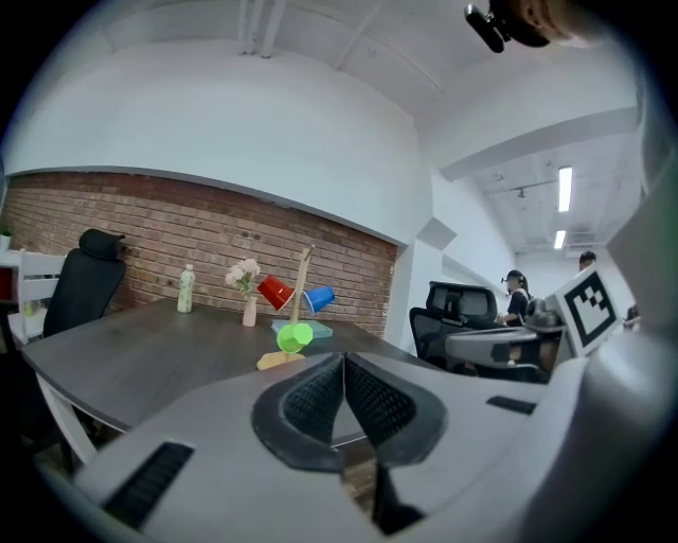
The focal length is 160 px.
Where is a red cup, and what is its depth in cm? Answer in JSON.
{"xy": [271, 287], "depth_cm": 36.7}
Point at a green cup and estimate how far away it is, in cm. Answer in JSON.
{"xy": [292, 338], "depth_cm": 31.7}
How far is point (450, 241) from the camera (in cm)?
126.6
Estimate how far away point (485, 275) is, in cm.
204.2
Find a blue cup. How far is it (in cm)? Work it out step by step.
Location: (319, 298)
Edge pixels: (306, 303), (334, 295)
Apparent span = √((334 − 306)² + (303 − 295)²) = 29 px
Physical span ≈ 8.1 cm
Depth = focal length × physical span / apparent span = 160 × 8.1 / 29 = 44.7 cm
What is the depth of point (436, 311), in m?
0.68
